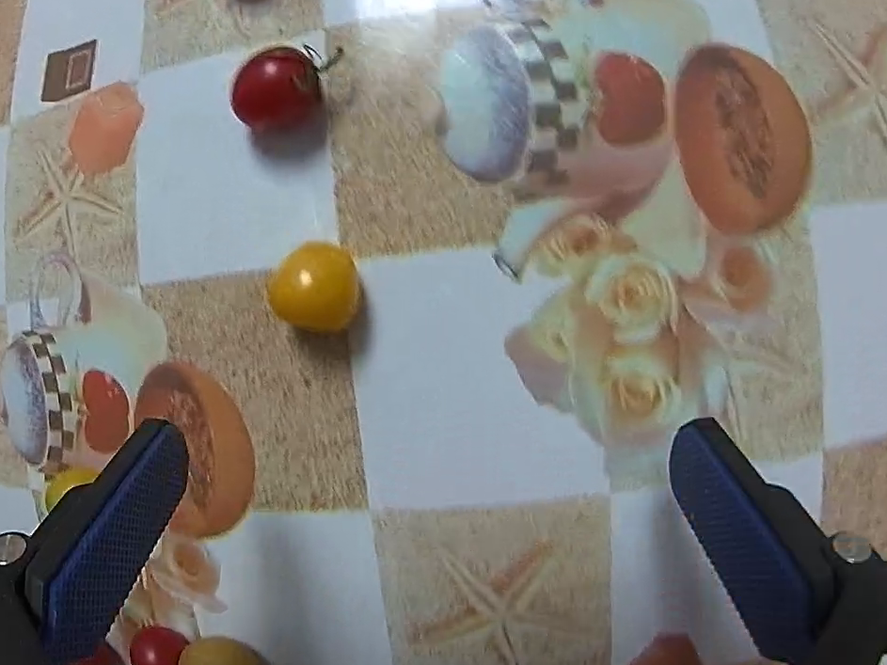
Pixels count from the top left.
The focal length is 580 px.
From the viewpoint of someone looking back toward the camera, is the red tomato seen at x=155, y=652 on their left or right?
Right.
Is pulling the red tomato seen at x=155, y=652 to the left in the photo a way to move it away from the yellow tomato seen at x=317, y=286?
Yes.
